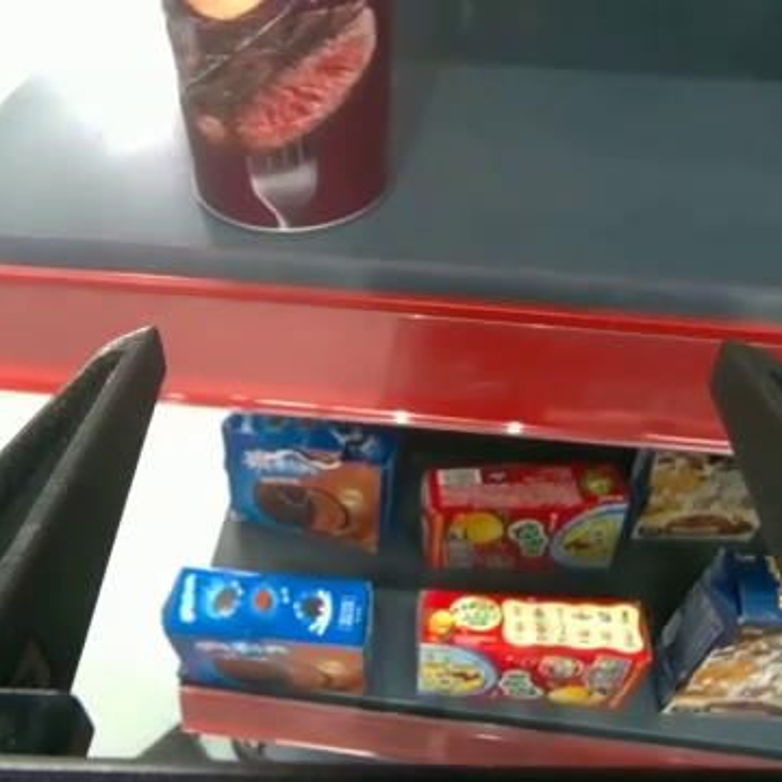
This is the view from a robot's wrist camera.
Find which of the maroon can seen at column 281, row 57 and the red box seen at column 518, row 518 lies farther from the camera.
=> the red box
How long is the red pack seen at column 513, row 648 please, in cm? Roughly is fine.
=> about 15 centimetres
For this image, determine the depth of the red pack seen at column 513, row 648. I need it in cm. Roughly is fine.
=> about 48 centimetres
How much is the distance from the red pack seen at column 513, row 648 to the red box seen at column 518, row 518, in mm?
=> about 112 millimetres
